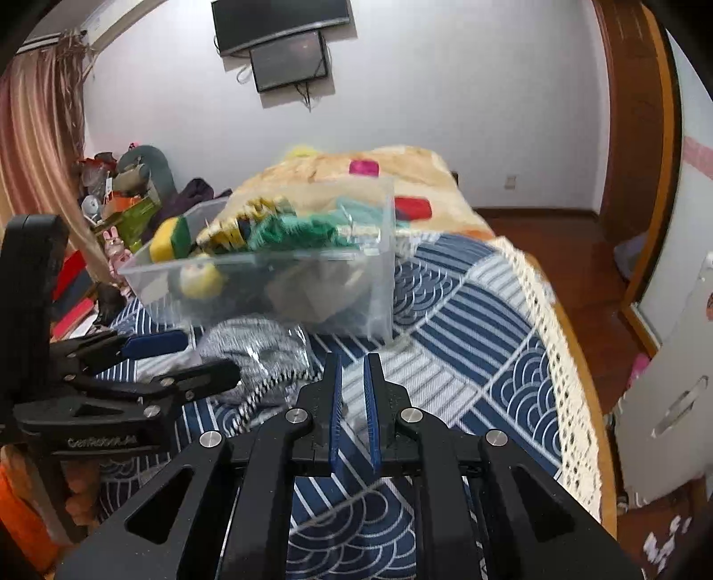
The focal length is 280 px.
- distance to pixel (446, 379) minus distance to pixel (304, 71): -34.6 in
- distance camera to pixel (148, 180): 50.7 in
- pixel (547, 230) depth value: 55.8 in
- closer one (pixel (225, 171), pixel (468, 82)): pixel (468, 82)
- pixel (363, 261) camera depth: 5.9 in
